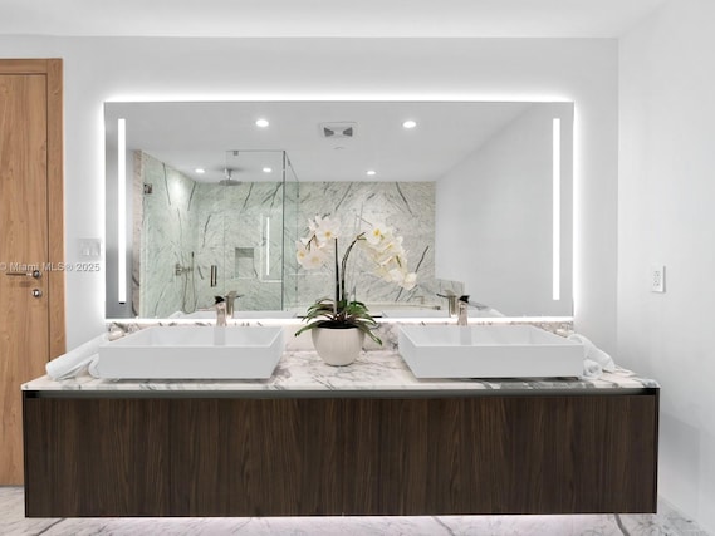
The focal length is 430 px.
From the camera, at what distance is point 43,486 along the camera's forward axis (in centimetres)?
144

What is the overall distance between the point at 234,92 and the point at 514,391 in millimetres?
1787

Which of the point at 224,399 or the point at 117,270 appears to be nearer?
the point at 224,399

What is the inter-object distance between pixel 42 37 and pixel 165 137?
0.75 metres

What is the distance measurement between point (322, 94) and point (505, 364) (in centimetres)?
147

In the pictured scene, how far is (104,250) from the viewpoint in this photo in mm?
2050

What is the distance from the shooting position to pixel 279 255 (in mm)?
2065

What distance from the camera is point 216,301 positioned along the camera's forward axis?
6.58ft

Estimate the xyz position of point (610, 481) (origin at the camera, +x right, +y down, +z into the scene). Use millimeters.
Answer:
(859, 729, 1515)

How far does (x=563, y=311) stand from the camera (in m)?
2.15

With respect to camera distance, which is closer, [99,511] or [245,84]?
[99,511]

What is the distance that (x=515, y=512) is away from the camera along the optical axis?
151 centimetres

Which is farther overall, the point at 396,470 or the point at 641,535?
the point at 641,535

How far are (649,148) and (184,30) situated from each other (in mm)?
2186

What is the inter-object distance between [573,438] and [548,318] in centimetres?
76

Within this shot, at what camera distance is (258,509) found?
4.83ft

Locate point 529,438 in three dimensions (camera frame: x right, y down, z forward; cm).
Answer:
(59, 59, 151)

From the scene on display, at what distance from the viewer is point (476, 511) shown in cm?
151

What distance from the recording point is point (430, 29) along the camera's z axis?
2.03 metres

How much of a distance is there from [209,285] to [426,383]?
1.15m

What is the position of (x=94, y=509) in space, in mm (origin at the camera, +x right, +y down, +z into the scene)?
(-899, 825, 1449)
